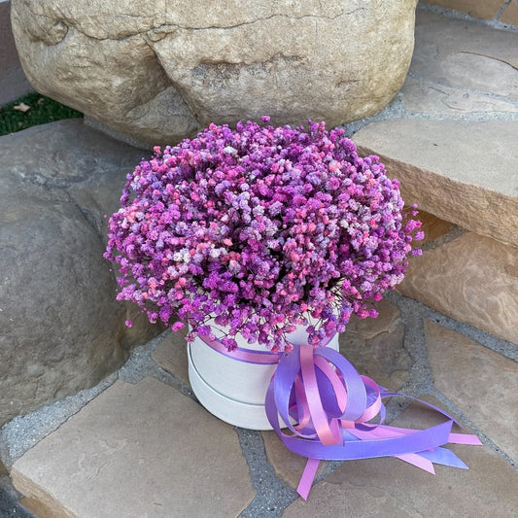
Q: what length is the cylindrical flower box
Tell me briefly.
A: Somewhere around 18.8 cm.
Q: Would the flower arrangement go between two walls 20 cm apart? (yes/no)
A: no
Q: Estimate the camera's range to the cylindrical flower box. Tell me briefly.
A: About 108.8 cm.
